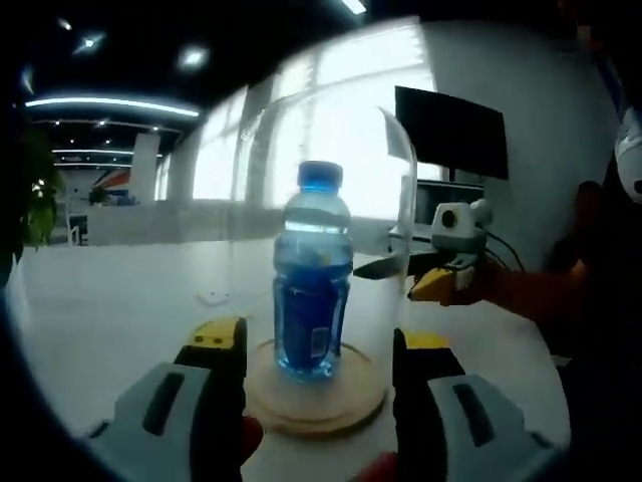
(1) If the blue bottle near (313, 248) gets picked up only if it is not farther from the camera than the dark monitor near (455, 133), does the blue bottle near (313, 248) get picked up?
Solution: Yes.
(2) Along the image's horizontal, which way should someone push the dark monitor to move it toward the blue bottle near (313, 248), left or right?
Solution: Left.
(3) If you removed whichever of the dark monitor or the blue bottle near (313, 248) is further left in the image, which would remain?
Solution: The dark monitor.
(4) If a point cloud filter discards everything nearer than a cutoff distance, which of the blue bottle near (313, 248) or the dark monitor could survive while the other is cut?
Solution: The dark monitor.
